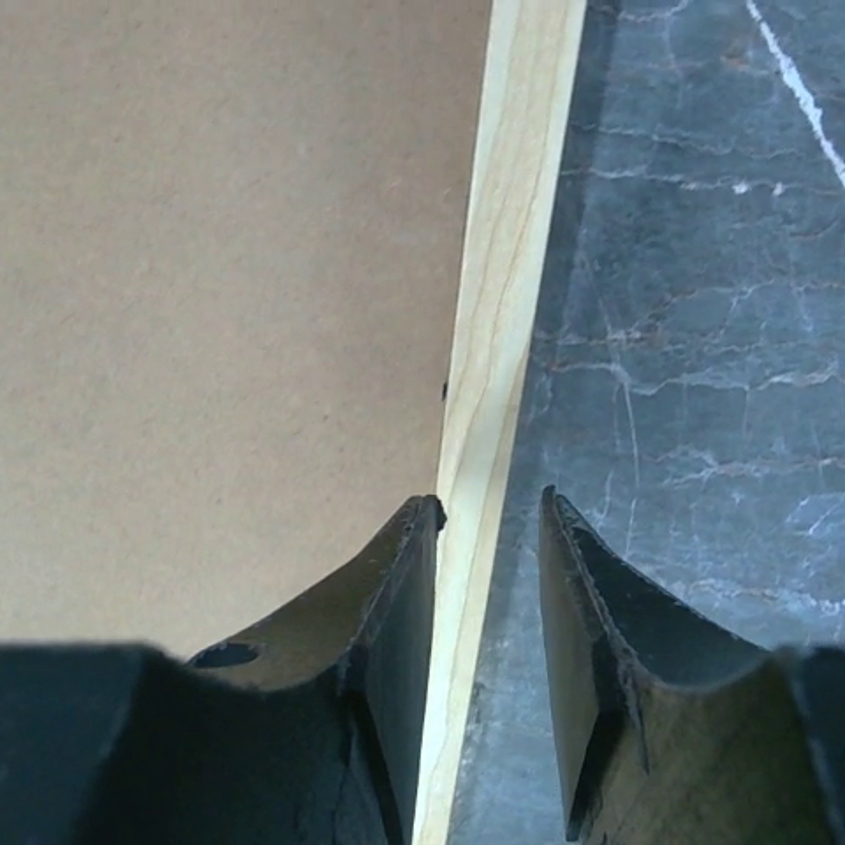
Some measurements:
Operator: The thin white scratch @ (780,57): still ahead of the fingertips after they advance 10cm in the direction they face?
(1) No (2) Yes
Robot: (1)
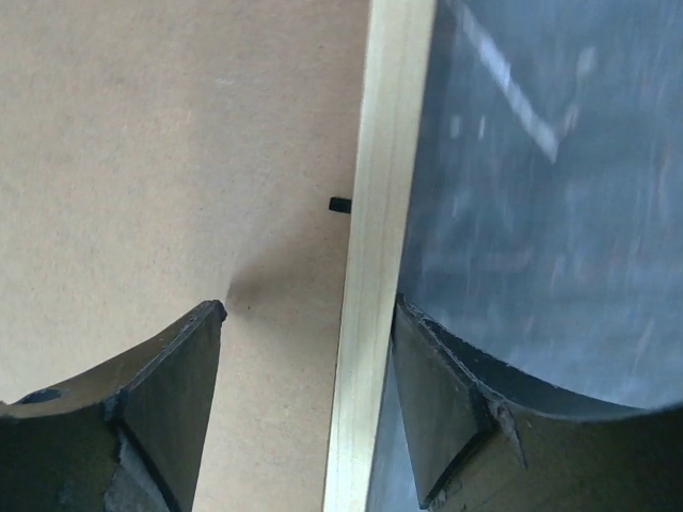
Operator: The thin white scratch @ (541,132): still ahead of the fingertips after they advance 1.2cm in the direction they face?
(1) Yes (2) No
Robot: (1)
